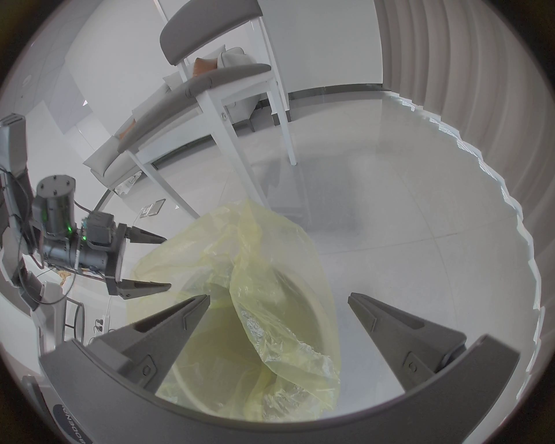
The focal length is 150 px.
| sensor-to-pixel (386,111) distance | 34 inches |
| dist pixel (386,111) to pixel (330,209) | 45 inches |
| real distance pixel (302,152) to pixel (331,182) | 11 inches |
| excess range of pixel (383,103) relative to pixel (302,152) | 9 inches |
| pixel (316,194) z-depth | 22 inches |
| camera range to pixel (330,209) | 20 inches |
| lens-to-pixel (331,182) distance | 22 inches |
